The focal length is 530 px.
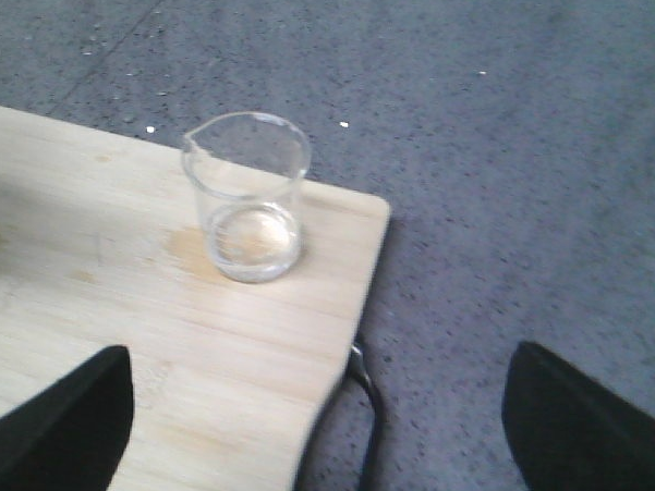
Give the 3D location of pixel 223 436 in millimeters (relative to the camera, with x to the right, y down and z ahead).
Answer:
(-37, 69, 195)

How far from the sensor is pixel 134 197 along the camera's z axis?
264 mm

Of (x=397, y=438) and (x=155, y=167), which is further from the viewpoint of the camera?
(x=155, y=167)

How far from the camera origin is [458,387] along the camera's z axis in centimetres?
23.0

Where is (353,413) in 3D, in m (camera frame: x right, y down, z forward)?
(0.011, 0.069, 0.220)

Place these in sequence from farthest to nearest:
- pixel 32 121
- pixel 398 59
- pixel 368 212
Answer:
pixel 398 59
pixel 32 121
pixel 368 212

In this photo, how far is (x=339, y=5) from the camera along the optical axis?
16.92 inches

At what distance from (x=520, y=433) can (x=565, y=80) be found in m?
0.349

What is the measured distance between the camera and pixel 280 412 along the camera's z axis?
0.201 meters

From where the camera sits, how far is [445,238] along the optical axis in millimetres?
282

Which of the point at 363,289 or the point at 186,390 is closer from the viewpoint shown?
the point at 186,390

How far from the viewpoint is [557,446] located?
0.087m

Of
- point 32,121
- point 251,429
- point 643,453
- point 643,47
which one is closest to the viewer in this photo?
point 643,453

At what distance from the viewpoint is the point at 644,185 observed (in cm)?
31.7

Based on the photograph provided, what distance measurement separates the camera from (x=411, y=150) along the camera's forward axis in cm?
32.5

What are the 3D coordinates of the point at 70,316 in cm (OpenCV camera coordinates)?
(-10.6, 2.9, 22.2)

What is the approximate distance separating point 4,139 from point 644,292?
339 mm

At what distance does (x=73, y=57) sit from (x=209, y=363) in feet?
0.865

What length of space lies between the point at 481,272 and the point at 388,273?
47 millimetres

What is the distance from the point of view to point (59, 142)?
28.6 cm

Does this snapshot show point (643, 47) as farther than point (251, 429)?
Yes

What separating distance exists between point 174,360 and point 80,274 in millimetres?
62
